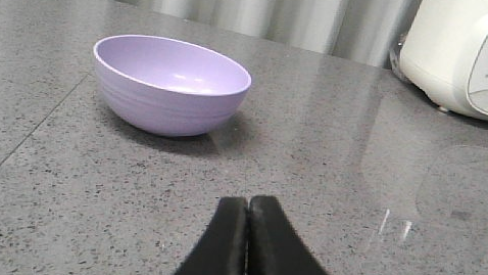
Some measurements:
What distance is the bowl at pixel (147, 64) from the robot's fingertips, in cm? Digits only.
39
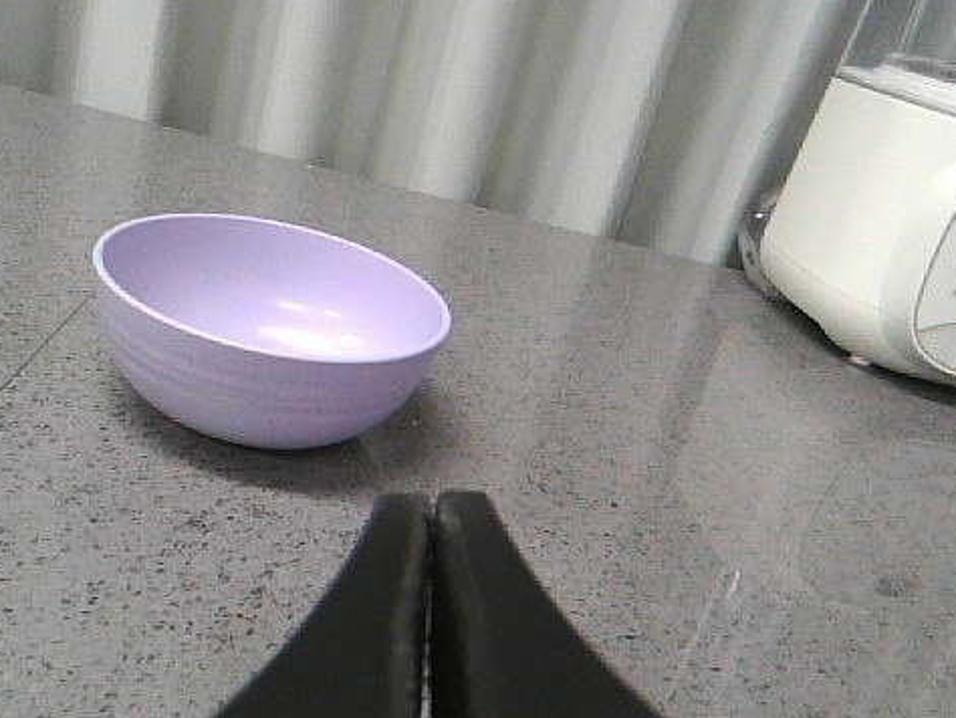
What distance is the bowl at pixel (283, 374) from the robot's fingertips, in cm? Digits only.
22
